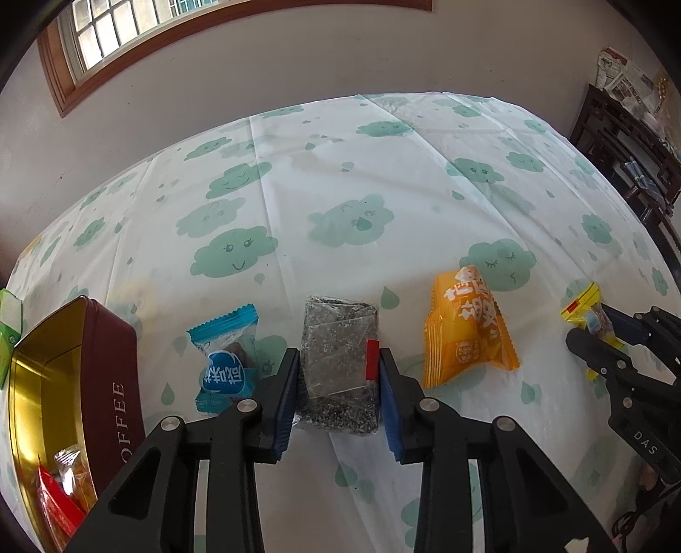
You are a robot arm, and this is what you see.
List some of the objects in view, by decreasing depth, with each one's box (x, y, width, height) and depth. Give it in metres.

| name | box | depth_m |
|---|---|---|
| blue snack packet | [188, 304, 72, 110] | 0.111 |
| orange snack packet | [422, 265, 98, 123] | 0.104 |

